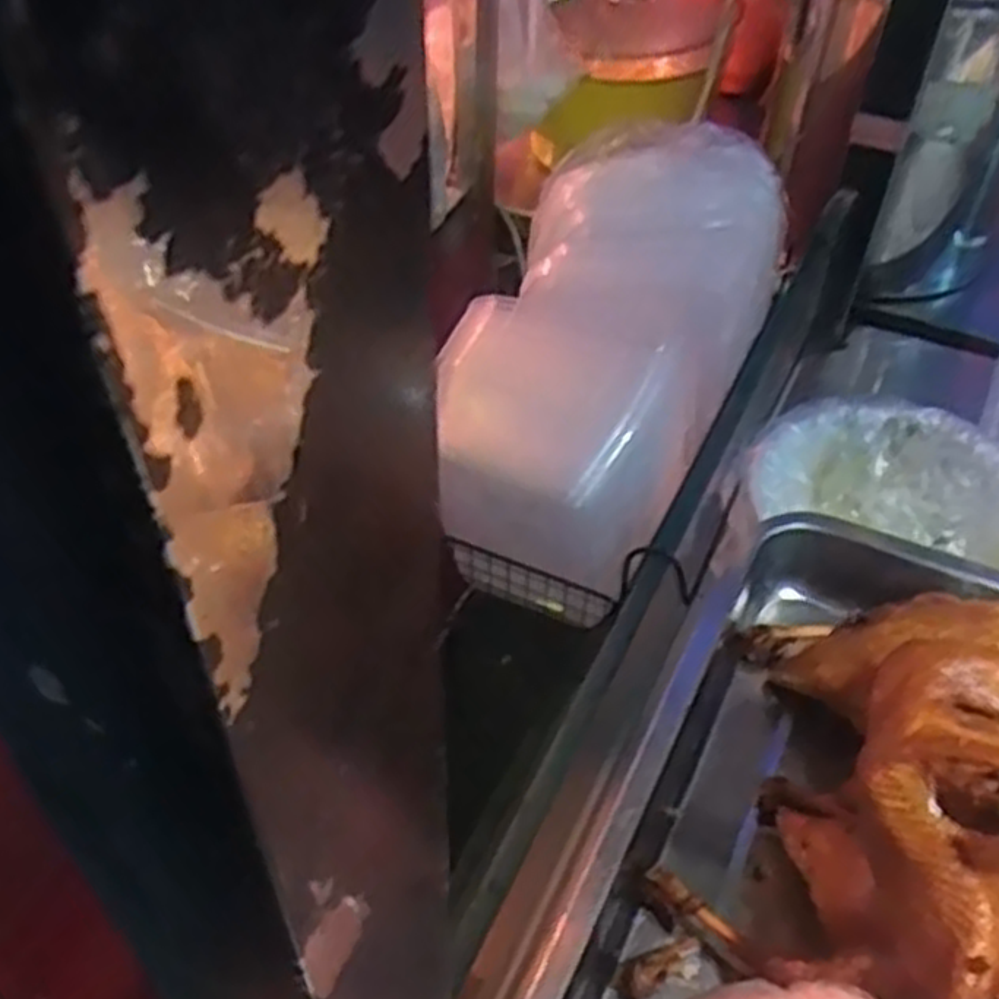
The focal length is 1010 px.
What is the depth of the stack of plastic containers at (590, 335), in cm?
64.9
